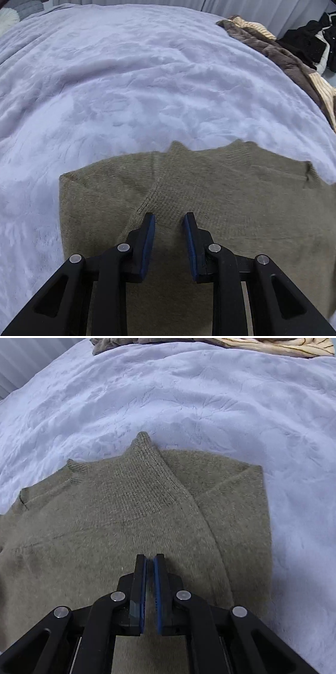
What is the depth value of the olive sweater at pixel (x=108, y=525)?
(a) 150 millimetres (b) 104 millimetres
(a) 150 millimetres
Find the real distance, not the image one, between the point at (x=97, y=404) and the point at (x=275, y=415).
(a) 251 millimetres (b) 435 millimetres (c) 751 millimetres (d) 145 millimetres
(a) 251 millimetres
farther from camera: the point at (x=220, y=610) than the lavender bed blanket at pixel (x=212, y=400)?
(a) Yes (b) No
(b) No
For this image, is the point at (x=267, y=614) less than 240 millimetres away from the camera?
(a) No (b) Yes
(b) Yes
